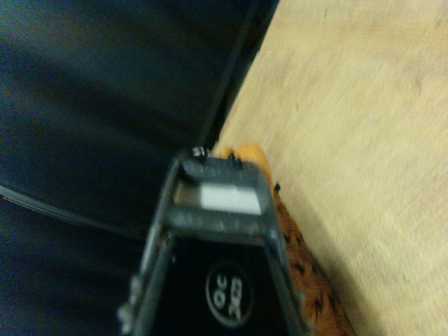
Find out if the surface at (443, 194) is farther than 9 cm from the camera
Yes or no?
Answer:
Yes.
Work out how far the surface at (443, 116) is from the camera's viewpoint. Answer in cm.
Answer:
13
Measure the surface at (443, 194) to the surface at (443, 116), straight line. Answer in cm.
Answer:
5
